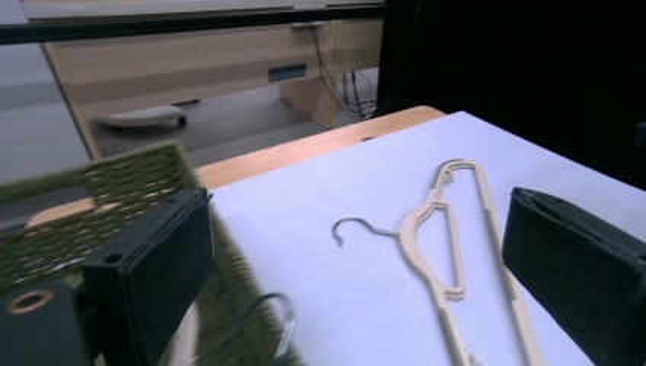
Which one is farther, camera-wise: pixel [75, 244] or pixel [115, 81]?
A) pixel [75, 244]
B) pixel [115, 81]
B
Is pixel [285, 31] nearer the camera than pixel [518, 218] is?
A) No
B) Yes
A
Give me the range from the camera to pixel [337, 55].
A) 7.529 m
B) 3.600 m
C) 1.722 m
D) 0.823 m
C
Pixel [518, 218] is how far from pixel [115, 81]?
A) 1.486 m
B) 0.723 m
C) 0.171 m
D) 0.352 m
A
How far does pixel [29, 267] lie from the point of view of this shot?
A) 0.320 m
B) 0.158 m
A
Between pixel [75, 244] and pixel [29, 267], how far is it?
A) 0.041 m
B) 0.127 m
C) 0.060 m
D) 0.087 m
A
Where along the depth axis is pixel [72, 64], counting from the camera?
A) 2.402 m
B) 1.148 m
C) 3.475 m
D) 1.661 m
B
